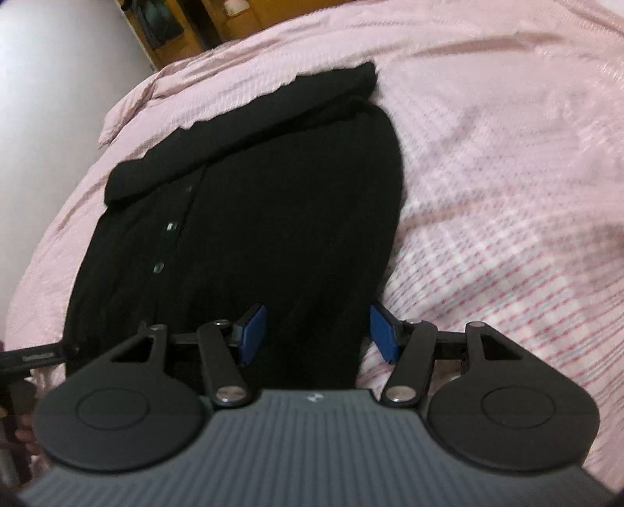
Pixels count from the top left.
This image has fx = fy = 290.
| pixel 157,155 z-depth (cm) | 45 |
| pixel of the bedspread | 487,156 |
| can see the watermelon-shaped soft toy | no |
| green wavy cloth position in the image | not in view |
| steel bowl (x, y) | not visible |
